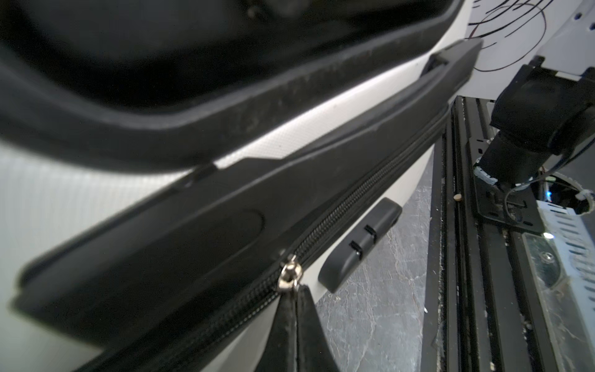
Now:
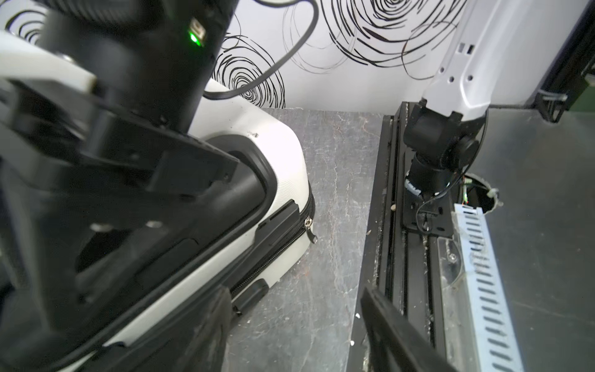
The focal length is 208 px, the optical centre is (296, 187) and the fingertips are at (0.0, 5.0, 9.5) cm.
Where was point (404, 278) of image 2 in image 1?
[482, 274]
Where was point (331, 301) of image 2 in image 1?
[393, 287]
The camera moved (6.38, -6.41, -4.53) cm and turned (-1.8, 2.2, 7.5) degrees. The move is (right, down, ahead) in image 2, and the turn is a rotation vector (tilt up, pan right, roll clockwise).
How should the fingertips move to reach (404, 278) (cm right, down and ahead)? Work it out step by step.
Match in image 1: (482, 274)
Lens distortion: small
With the camera's turn undone = (482, 274) rotated by (1.8, -2.2, -7.5) degrees = (475, 240)
Shift in x = 475 - 404 = 71 px
Pixels from centre = 475 - 296 = 179 px
Depth = (focal length × move right - pixels from centre × move ahead) / shift = (208 × 6.38 - 179 × (-4.53)) / 71 = (1327.04 - (-810.87)) / 71 = 2137.91 / 71 = 30.1 cm
Right of the camera ≈ 15.7 cm
Down from the camera ≈ 12.4 cm
From the fingertips = (right, down, depth) - fingertips = (15.7, 12.4, 30.1) - (0.0, 5.0, 9.5) = (15.7, 7.4, 20.6) cm
Would closing now pinch that exact spot? no
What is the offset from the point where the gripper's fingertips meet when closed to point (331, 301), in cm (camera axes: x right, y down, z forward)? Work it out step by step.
Match in image 1: (393, 287)
Lens distortion: small
With the camera's turn undone = (393, 287) rotated by (1.8, -2.2, -7.5) degrees = (394, 265)
Shift in x = 394 - 331 = 63 px
Pixels from centre = 394 - 296 = 98 px
Depth = (focal length × move right - pixels from centre × move ahead) / shift = (208 × 6.38 - 98 × (-4.53)) / 63 = (1327.04 - (-443.94)) / 63 = 1770.98 / 63 = 28.1 cm
Right of the camera ≈ 4.8 cm
Down from the camera ≈ 14.5 cm
From the fingertips = (right, down, depth) - fingertips = (4.8, 14.5, 28.1) - (0.0, 5.0, 9.5) = (4.8, 9.5, 18.6) cm
Would closing now pinch that exact spot? no
